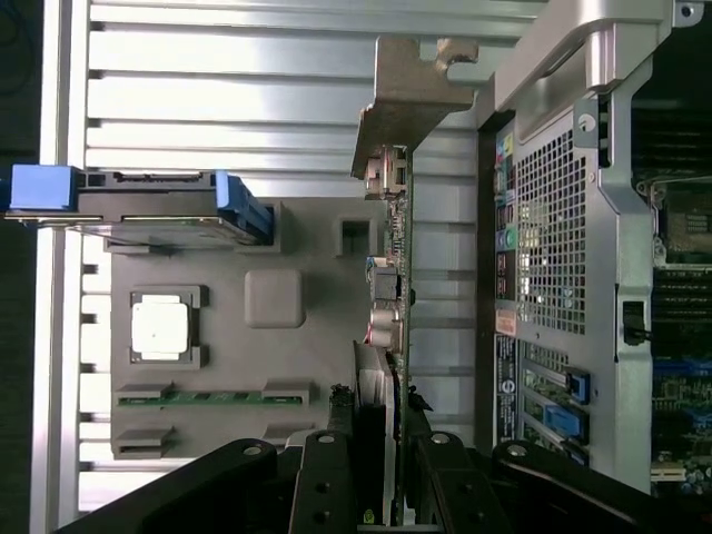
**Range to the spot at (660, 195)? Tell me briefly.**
Around 34.7 cm.

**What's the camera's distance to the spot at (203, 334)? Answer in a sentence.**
The camera is 34.8 cm from the spot at (203, 334).

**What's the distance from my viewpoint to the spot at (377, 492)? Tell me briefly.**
Close to 12.2 cm.

